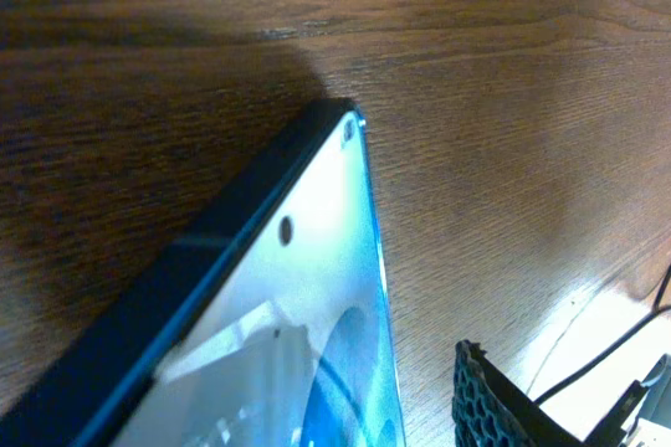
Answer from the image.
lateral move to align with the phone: 2.2 cm left
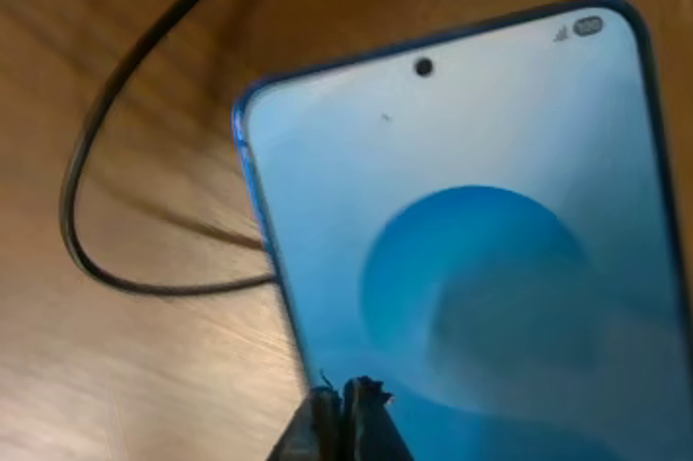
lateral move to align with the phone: 1.9 cm right
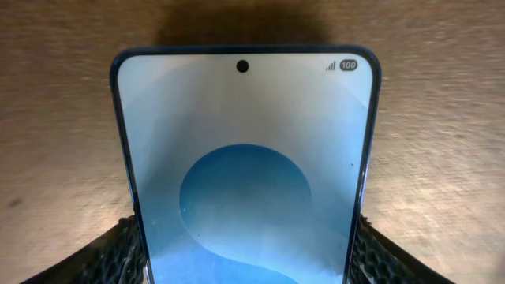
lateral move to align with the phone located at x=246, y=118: 0.1 cm left
